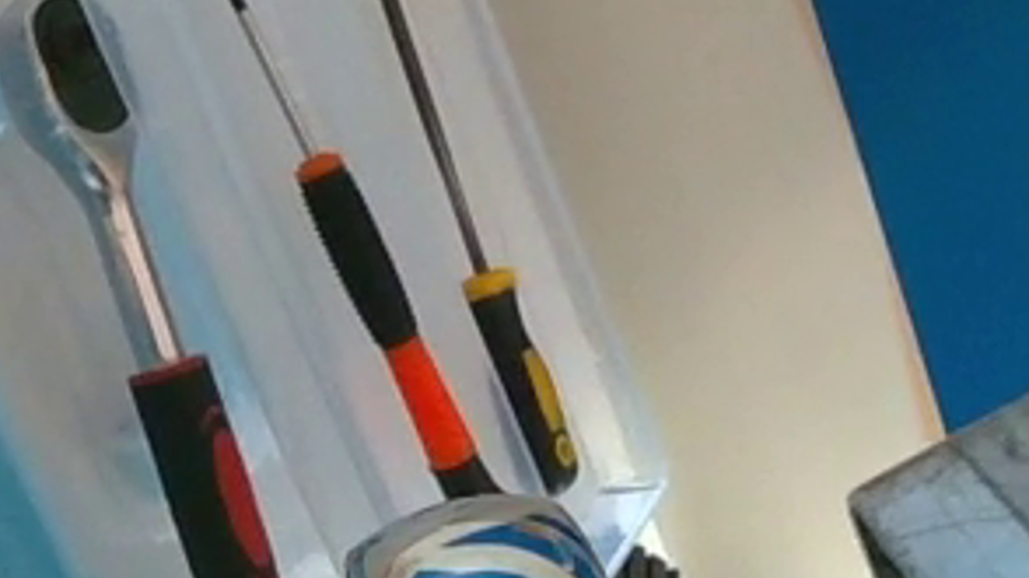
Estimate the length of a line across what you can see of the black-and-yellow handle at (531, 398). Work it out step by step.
Physical size ≈ 6.0 cm
Edges: (485, 270), (564, 487)
Size in the image = √((564 - 485)² + (487 - 270)²) = 231 px
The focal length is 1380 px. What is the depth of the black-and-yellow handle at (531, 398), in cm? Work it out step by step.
Depth = focal length · physical size / size in the image = 1380 · 6.0 / 231 = 35.8 cm
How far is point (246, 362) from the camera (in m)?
0.311
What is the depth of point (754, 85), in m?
0.659
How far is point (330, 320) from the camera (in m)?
0.307
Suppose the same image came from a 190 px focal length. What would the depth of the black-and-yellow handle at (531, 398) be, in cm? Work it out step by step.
Depth = focal length · physical size / size in the image = 190 · 6.0 / 231 = 4.9 cm
